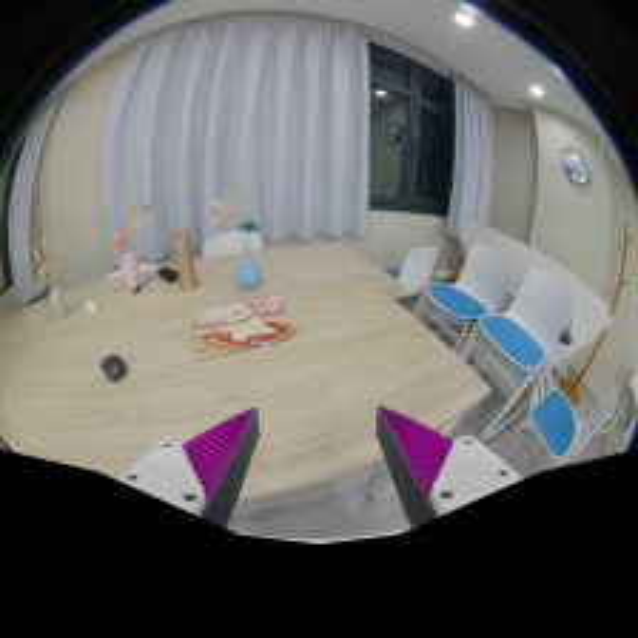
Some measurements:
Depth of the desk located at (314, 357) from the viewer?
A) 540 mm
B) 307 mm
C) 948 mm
A
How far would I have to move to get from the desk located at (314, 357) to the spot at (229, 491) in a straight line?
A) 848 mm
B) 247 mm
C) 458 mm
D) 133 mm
C
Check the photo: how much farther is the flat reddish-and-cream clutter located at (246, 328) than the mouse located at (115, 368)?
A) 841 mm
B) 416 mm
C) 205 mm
C
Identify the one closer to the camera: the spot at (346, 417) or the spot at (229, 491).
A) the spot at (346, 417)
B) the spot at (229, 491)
B
